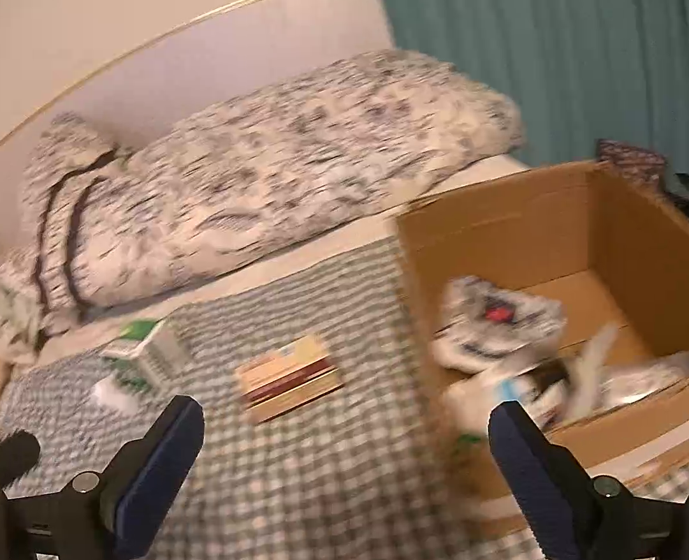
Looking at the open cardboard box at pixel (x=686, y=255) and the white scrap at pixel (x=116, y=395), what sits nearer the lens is the open cardboard box.
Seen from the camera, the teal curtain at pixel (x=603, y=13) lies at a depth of 1.125 metres.
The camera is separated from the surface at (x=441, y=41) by 1.209 metres.
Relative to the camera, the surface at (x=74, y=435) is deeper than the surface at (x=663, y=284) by 0.200 metres.
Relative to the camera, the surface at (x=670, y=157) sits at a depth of 1.457 metres.
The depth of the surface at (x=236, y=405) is 0.433 metres.
